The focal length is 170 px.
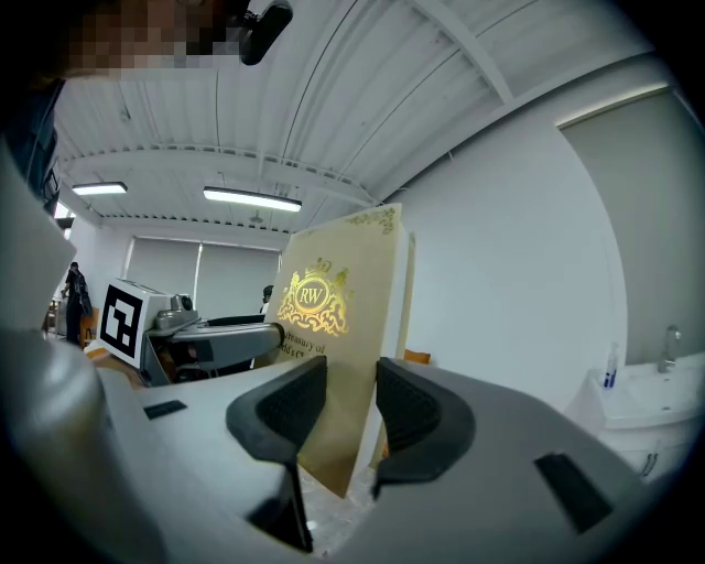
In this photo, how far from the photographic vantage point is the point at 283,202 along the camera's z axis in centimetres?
172.5

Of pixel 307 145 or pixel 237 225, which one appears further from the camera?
pixel 237 225

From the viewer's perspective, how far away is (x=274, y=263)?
3.33 metres

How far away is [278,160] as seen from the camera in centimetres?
148.9

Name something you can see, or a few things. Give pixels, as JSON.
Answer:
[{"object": "book", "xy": [336, 351]}]

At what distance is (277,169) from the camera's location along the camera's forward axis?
153.9 cm

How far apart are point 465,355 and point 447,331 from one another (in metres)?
0.24

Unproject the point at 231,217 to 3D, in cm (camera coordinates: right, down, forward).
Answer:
(-221.3, -110.4, 249.9)

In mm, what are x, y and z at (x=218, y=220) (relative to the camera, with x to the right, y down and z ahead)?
(-2564, -1093, 2527)

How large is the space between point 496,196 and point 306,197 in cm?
222.3

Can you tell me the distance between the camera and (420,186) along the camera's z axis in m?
1.61

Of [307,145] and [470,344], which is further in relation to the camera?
[307,145]

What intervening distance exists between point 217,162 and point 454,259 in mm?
2496

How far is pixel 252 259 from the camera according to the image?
3.12 meters

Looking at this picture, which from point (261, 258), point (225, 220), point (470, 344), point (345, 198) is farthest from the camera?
point (261, 258)

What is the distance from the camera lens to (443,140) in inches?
45.18

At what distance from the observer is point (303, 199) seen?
88.93 inches

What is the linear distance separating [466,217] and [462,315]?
0.80 meters
